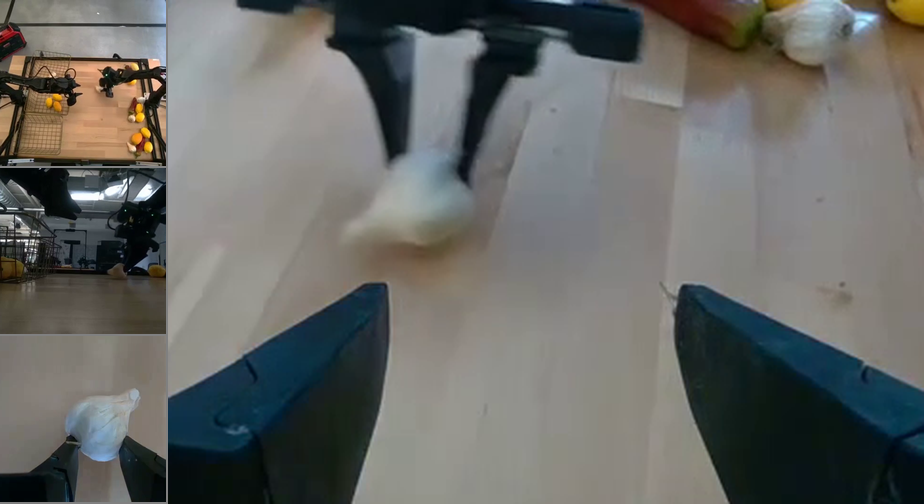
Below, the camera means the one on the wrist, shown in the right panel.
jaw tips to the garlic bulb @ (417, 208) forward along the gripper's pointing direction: 0.188 m
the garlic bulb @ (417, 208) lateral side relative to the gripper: Left
